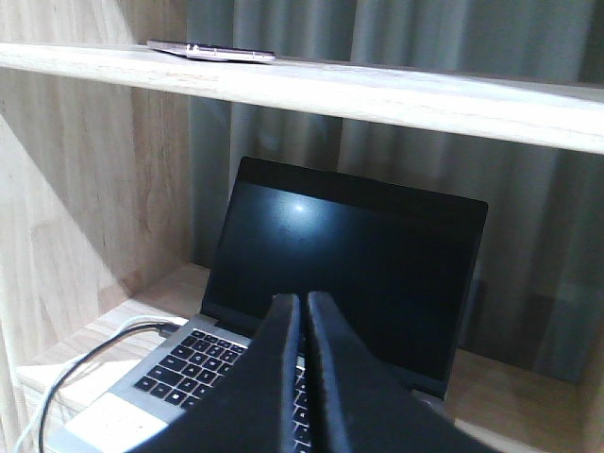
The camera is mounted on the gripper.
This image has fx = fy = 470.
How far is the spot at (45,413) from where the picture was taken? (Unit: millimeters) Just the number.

486

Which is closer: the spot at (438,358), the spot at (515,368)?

spot at (438,358)

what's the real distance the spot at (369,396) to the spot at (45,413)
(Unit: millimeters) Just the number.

527

